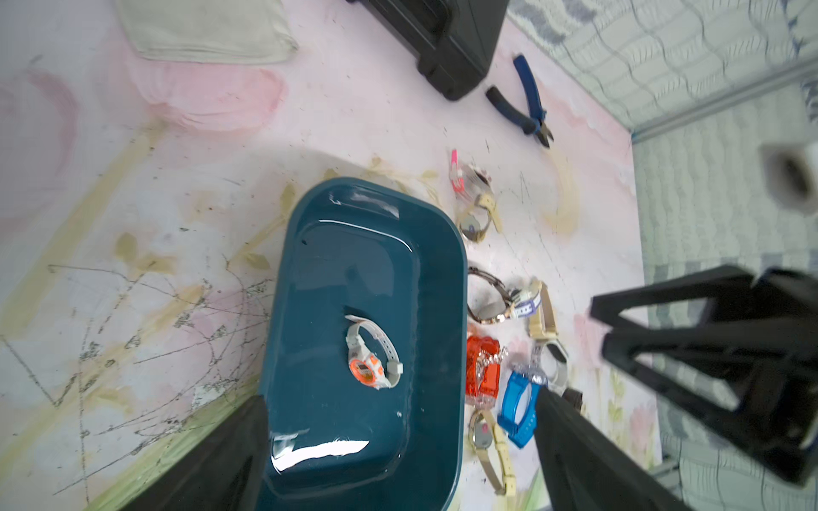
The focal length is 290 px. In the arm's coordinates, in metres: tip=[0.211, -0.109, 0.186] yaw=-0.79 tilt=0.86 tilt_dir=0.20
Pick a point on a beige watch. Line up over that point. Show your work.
Beige watch: at (487, 433)
Going straight down, the gripper lands at: (292, 355)
Error right in the image ≈ 0.212 m
Error up in the image ≈ -0.092 m
Image right, in the arm's axes = (cos(yaw), sin(yaw)) = (cos(-0.79), sin(-0.79)) = (0.704, -0.710)
Image up, in the arm's axes = (-sin(yaw), cos(yaw)) = (0.710, 0.704)
Move = error right × image right + error up × image up = 0.212 × (0.704, -0.710) + (-0.092) × (0.710, 0.704) = (0.084, -0.215) m
New position = tip + move = (0.211, -0.109) + (0.084, -0.215) = (0.295, -0.324) m
Length of the move = √(0.084² + (-0.215)²) = 0.231 m
Lined up before the move (within 0.02 m)? 0.231 ≥ 0.02, so no
